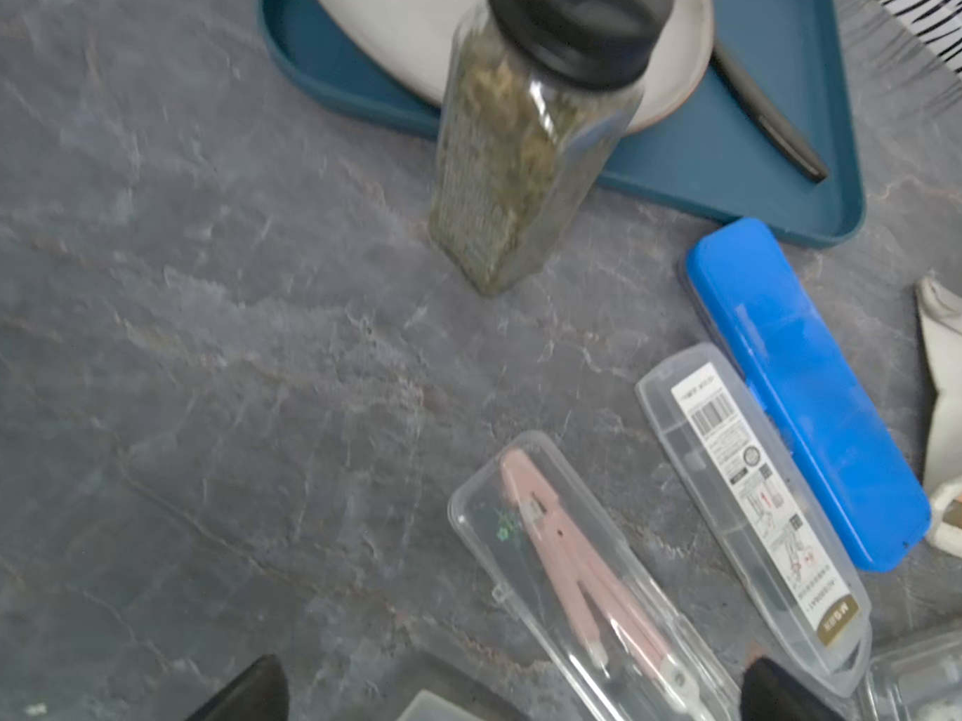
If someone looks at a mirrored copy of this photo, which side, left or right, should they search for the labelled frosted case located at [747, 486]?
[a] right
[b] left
b
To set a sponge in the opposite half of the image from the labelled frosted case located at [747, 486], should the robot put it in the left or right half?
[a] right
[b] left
b
